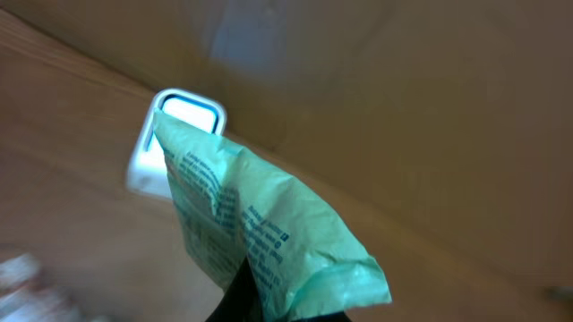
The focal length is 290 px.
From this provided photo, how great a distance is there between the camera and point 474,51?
0.282 meters

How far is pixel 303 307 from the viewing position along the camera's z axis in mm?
62

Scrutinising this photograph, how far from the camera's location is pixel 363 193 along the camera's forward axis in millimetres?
519

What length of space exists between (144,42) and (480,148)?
19.09 inches

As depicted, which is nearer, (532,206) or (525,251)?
(532,206)

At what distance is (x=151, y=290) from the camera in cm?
34.6

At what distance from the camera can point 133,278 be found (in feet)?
1.130

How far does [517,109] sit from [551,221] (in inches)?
9.87

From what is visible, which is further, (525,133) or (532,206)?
(532,206)

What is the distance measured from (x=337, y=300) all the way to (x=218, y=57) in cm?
38.5

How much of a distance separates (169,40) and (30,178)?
0.799 ft

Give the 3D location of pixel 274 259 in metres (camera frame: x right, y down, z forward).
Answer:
(-0.002, 0.024, 0.070)

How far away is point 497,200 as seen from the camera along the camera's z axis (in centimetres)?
44.5

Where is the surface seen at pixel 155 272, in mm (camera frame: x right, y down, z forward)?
(-158, 139, 355)

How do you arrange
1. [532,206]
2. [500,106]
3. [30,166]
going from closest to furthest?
[500,106]
[30,166]
[532,206]

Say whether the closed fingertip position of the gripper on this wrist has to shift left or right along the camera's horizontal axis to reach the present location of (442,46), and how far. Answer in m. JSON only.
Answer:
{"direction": "right", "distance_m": 0.159}

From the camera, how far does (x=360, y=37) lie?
30.8 centimetres

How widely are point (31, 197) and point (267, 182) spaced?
39.3 cm

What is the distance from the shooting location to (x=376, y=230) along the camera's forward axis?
0.496 meters

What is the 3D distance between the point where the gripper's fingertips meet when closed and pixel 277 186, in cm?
3.0

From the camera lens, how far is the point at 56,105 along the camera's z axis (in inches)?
15.56

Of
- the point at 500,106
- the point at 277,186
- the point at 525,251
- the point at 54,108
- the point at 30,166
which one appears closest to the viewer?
the point at 277,186

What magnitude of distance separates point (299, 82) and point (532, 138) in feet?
0.947

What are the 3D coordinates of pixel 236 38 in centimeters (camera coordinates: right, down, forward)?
(-5.8, -15.0, 35.9)

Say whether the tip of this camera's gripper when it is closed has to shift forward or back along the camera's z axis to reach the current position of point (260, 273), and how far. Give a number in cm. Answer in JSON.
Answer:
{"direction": "back", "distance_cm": 2.4}

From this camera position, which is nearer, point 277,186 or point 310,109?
point 277,186

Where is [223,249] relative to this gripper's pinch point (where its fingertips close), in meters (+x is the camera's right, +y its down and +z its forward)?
(-0.020, -0.005, 0.001)
